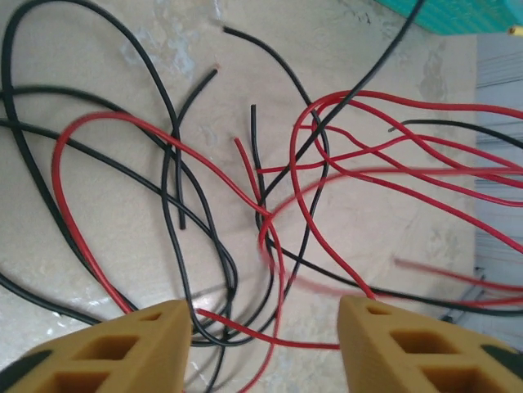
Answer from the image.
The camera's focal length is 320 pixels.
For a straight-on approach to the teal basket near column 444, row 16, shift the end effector 0.19 meters to the right and 0.09 meters up.
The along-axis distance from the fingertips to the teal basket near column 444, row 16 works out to 0.31 meters.
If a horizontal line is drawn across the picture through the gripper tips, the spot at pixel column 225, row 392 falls below it.
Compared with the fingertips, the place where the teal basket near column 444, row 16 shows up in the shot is higher.
